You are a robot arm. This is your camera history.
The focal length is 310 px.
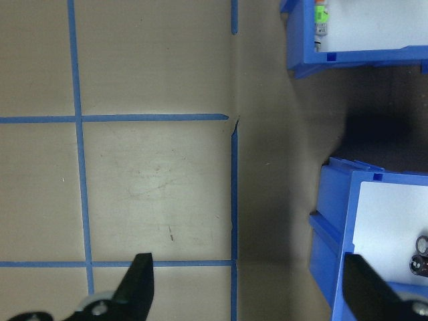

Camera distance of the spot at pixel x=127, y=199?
Approx. 19 inches.
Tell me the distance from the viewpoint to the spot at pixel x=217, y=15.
Approx. 18 inches.
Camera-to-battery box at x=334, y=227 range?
Approx. 16 inches.
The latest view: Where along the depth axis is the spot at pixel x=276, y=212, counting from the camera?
Approx. 20 inches.
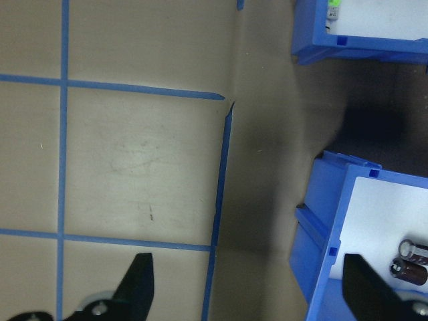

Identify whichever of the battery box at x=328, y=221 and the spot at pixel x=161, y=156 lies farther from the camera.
The spot at pixel x=161, y=156.
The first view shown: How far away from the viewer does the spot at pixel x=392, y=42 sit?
Approx. 18 inches.
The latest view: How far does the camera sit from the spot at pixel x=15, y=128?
Approx. 18 inches.
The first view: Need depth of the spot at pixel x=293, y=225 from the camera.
Approx. 20 inches.
